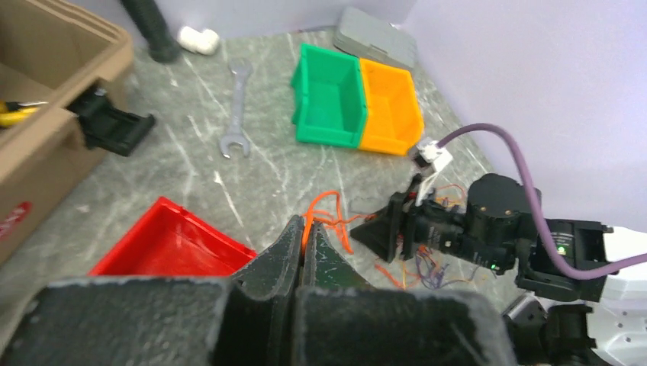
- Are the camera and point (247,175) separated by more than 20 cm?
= yes
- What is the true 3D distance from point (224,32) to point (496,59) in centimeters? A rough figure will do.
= 59
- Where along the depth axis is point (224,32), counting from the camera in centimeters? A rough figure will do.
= 64
